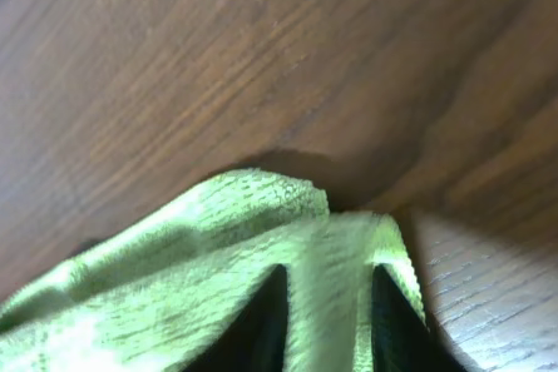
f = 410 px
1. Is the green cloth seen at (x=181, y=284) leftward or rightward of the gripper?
left
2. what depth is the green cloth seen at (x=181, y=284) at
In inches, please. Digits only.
7
